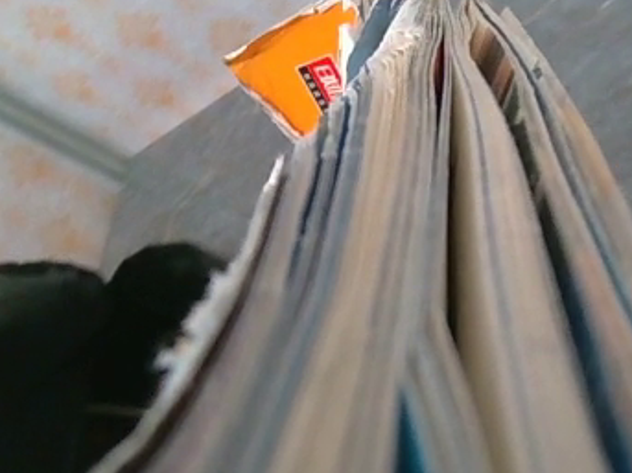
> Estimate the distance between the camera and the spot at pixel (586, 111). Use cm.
Roughly 40.8 centimetres.
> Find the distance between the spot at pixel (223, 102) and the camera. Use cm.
Roughly 79.9 centimetres.
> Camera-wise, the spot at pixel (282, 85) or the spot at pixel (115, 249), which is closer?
The spot at pixel (282, 85).
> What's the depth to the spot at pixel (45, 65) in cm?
Roughly 84.4 centimetres.
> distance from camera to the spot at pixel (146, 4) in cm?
Roughly 74.0 centimetres.
